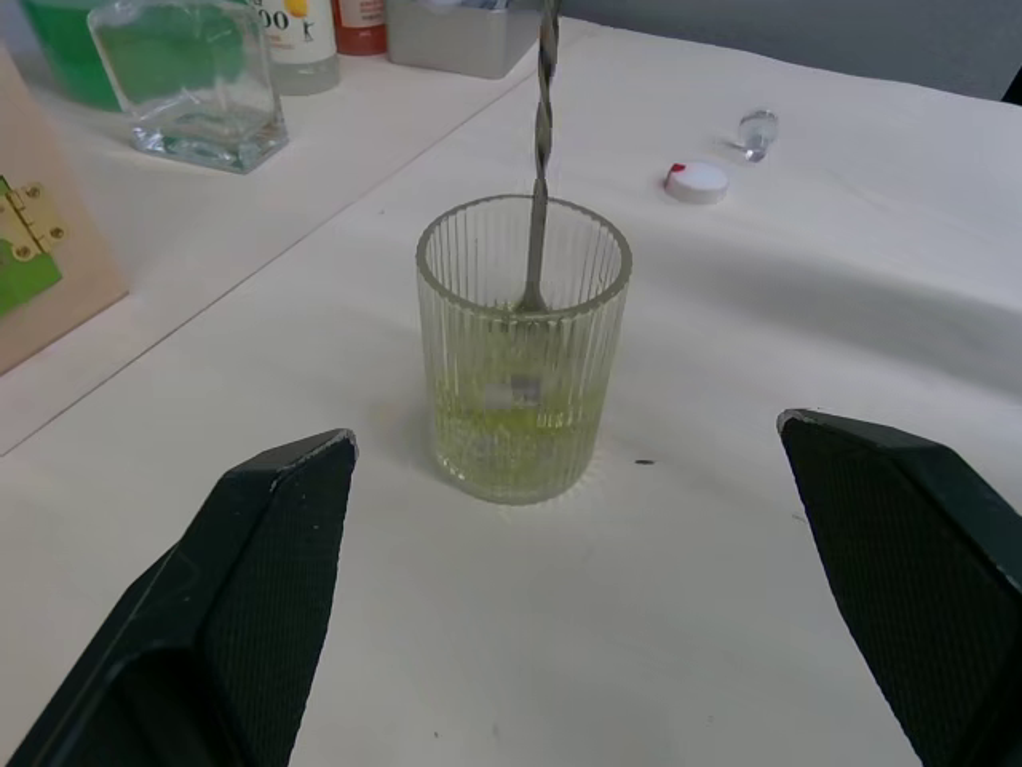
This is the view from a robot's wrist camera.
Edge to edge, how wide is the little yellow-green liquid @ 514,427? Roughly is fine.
0.06 metres.
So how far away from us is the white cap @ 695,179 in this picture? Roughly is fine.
0.40 metres.
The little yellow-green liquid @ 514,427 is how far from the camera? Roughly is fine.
0.23 metres.
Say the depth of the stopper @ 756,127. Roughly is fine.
0.44 metres.
